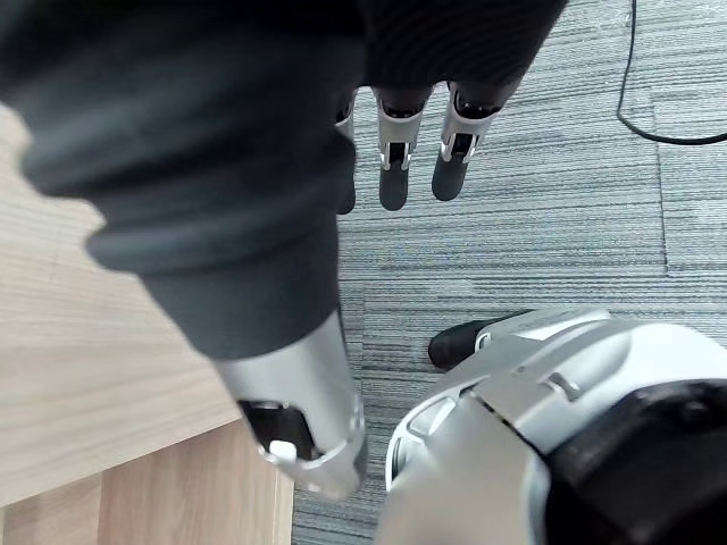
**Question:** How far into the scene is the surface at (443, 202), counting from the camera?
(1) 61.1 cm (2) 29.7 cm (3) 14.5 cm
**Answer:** (1)

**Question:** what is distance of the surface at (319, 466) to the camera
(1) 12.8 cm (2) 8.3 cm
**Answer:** (2)

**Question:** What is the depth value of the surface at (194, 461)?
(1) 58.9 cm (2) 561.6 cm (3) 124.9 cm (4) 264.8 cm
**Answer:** (1)

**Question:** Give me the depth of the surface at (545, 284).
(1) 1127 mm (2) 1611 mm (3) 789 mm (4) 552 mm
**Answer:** (4)

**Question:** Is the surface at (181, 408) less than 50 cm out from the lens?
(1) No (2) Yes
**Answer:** (2)

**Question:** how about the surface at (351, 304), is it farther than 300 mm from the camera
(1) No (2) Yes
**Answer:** (2)

